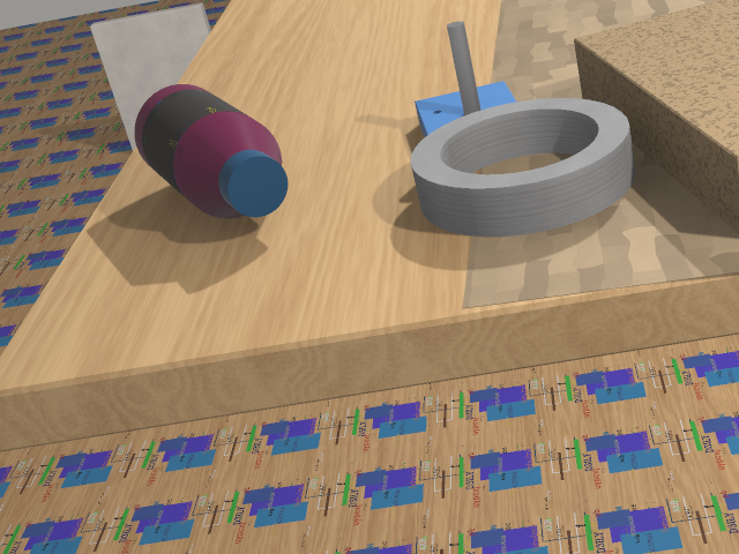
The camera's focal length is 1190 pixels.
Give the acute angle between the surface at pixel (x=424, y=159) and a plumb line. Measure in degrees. 90 degrees
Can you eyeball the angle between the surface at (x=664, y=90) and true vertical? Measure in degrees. 90 degrees
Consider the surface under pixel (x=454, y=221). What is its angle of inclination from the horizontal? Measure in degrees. 90 degrees
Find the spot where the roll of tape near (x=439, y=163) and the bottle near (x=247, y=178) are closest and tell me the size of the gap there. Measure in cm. 6.0 centimetres
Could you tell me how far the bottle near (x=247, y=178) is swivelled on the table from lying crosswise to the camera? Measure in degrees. 64 degrees
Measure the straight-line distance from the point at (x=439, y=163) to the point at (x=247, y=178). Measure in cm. 9.1 centimetres
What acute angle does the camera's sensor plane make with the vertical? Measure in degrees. 27 degrees
